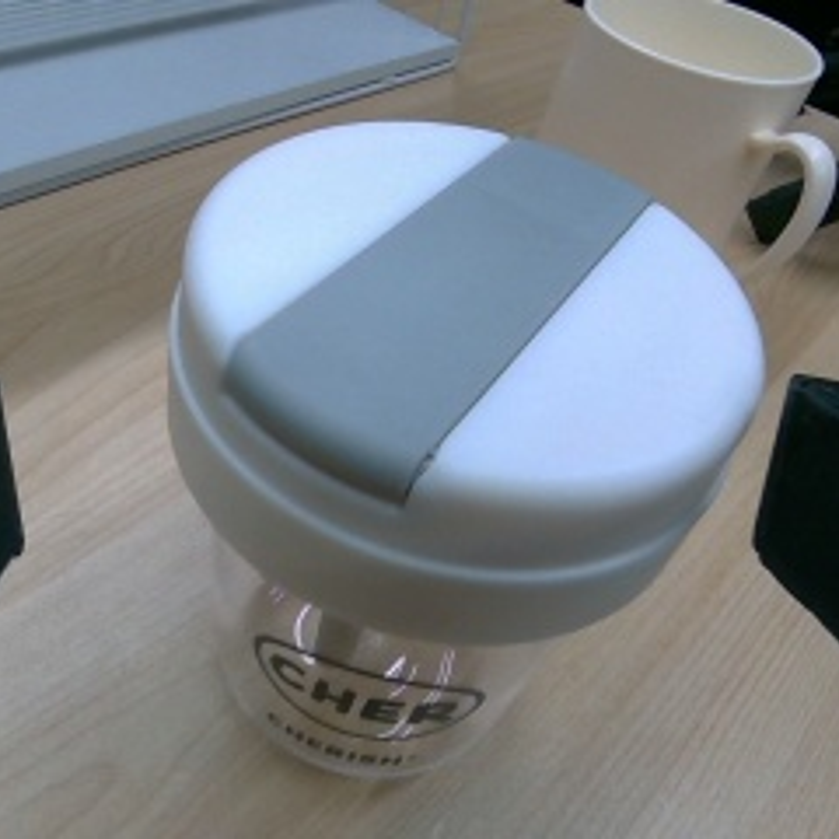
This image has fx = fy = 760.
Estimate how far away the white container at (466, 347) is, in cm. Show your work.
Real size ~ 7.9 cm
Opposite edges: (218, 189), (601, 616)
Apparent size = sqrt((601 - 218)**2 + (616 - 189)**2) = 574 px
Distance = focal length * real size / apparent size = 760 * 7.9 / 574 = 10.5 cm
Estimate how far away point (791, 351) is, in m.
0.294
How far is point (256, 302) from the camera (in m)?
0.096
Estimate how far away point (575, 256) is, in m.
0.111
